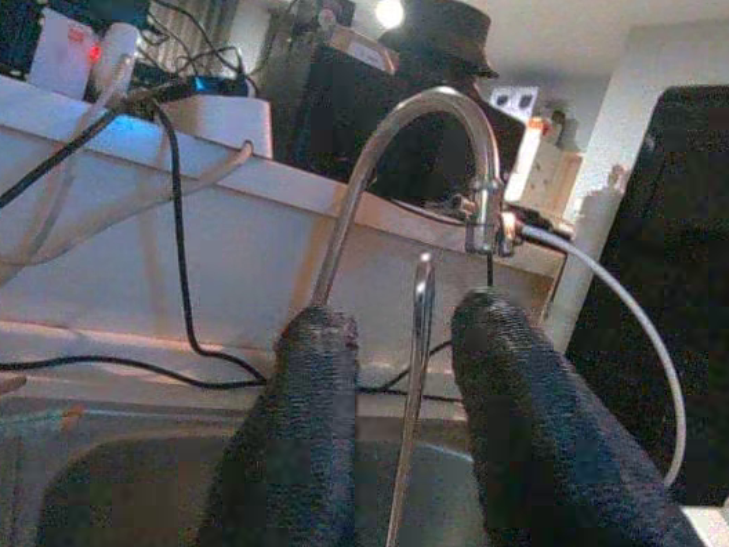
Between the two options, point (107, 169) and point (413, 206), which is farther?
point (413, 206)

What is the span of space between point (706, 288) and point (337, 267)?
1.129ft

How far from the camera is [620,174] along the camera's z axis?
0.630 meters

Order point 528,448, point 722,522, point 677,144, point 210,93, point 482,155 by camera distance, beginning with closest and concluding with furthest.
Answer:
point 528,448 → point 722,522 → point 482,155 → point 210,93 → point 677,144

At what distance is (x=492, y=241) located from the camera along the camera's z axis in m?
0.383

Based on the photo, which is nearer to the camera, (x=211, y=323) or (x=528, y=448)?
(x=528, y=448)

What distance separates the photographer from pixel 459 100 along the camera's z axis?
0.417 meters

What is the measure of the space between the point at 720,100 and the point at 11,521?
0.661m

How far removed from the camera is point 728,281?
19.92 inches

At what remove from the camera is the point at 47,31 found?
44.2 cm

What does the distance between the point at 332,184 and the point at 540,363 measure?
1.523 ft

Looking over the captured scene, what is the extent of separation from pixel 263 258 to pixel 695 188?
0.424 metres

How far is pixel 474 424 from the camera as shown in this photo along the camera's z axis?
83mm

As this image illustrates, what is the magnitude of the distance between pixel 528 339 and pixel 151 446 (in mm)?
419

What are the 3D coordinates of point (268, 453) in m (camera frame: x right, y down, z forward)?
(-0.011, 0.020, 0.062)

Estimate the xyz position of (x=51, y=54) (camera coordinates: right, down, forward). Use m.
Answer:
(-0.250, -0.175, 0.444)

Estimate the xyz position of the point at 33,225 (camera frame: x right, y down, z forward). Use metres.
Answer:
(-0.255, -0.036, 0.425)

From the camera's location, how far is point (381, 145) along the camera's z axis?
490 millimetres

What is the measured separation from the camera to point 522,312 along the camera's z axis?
0.297 feet

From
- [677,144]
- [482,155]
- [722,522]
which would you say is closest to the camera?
[722,522]

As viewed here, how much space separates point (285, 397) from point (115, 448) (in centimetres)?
39.8

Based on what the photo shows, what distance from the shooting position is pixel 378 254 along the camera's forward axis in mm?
597

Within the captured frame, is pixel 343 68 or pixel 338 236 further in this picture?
pixel 343 68
